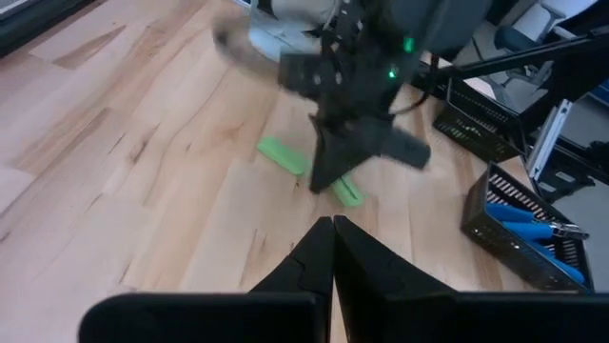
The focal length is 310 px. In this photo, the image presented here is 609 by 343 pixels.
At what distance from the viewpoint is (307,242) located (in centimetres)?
8.2

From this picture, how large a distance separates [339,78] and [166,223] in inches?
7.35

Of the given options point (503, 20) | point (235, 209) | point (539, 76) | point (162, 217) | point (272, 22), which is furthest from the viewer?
point (503, 20)

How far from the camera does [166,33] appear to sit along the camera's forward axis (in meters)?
0.390

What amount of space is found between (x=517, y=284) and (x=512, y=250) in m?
0.053

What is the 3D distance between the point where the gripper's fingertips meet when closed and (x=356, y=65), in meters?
0.185

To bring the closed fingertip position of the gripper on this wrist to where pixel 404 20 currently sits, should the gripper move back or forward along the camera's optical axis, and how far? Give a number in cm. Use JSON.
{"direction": "forward", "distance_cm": 8.2}

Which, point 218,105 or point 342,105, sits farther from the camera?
point 218,105

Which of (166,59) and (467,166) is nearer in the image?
(166,59)

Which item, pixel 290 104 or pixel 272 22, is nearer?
pixel 290 104

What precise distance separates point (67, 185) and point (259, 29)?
33.9 cm

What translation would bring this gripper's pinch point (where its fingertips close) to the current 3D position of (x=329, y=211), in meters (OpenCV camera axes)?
(0.015, 0.022, 0.225)

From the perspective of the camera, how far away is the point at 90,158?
262mm

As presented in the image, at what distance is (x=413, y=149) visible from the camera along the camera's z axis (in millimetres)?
225

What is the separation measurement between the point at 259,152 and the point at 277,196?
0.057 metres

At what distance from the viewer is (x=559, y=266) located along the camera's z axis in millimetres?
359

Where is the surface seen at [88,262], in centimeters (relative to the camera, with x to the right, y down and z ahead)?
(-15.7, 6.3, 22.0)

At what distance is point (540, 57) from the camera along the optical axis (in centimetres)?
51.2

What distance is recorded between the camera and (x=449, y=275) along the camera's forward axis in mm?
351

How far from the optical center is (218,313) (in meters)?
0.034

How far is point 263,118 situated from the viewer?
37.4cm

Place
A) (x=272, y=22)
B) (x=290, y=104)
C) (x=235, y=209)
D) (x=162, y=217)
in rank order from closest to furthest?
1. (x=162, y=217)
2. (x=235, y=209)
3. (x=290, y=104)
4. (x=272, y=22)

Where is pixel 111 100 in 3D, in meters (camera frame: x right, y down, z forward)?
(-0.193, -0.073, 0.303)

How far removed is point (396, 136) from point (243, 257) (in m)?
0.162

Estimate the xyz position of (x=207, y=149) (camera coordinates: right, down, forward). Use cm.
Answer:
(-10.1, -2.6, 31.6)

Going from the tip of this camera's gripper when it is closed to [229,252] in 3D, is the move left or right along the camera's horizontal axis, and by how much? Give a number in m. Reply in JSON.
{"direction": "left", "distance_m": 0.076}

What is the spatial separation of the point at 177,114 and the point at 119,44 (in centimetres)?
11.8
